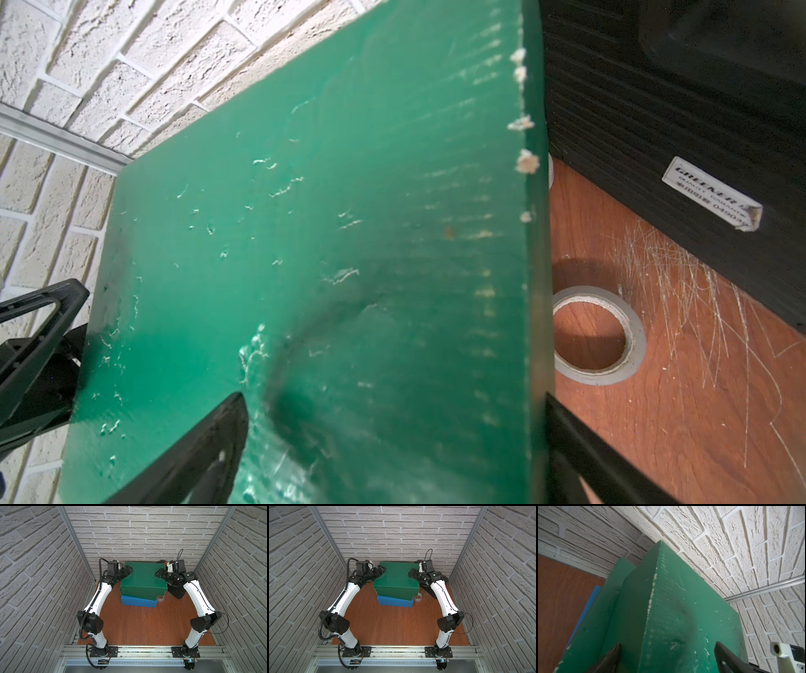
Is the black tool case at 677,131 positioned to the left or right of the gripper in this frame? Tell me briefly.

Hmm, right.

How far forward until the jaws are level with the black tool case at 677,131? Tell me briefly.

Roughly 5.9 in ahead of the tips.

